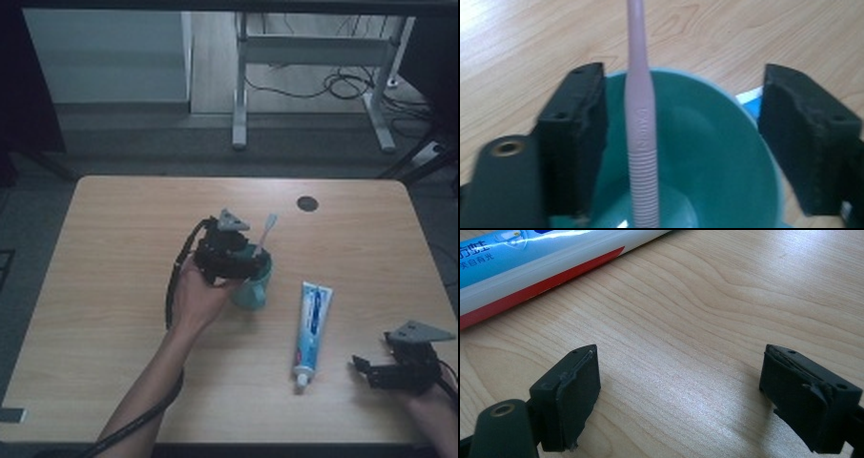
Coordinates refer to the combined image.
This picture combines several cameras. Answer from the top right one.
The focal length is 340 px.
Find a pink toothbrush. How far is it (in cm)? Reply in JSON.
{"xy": [640, 64], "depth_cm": 12.5}
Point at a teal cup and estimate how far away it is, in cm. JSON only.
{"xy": [722, 166], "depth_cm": 16.1}
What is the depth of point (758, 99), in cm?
26.0
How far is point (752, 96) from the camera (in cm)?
26.2
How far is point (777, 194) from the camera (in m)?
0.11
